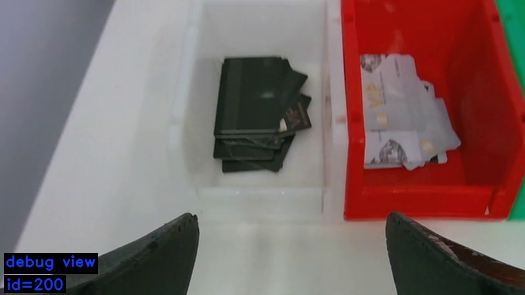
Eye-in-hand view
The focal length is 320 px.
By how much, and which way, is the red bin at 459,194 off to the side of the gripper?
right: 11.9 cm
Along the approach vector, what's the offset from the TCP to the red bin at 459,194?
around 5.6 cm
